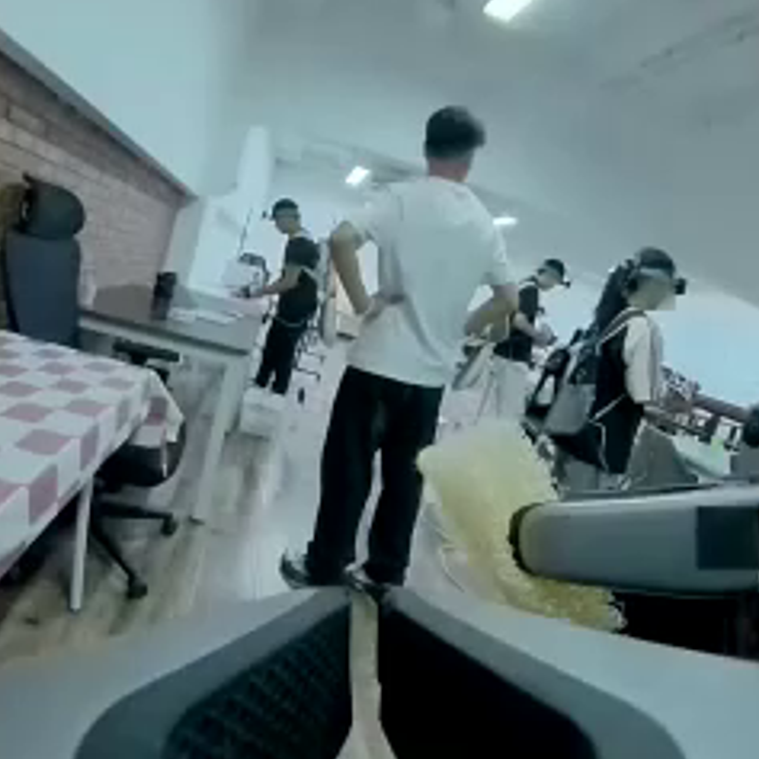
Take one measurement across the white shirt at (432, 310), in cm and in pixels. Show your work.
Actual size ≈ 71.4 cm
Edges: (432, 177), (432, 385)
Apparent size = 385 - 177 = 208 px
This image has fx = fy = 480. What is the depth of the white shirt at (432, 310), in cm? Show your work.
Distance = focal length · actual size / apparent size = 480 · 71.4 / 208 = 164.8 cm
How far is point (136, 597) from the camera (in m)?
1.40
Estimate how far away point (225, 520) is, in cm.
207.6
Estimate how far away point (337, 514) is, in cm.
171.2
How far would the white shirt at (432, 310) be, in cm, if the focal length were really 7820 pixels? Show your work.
Distance = focal length · actual size / apparent size = 7820 · 71.4 / 208 = 2684.4 cm
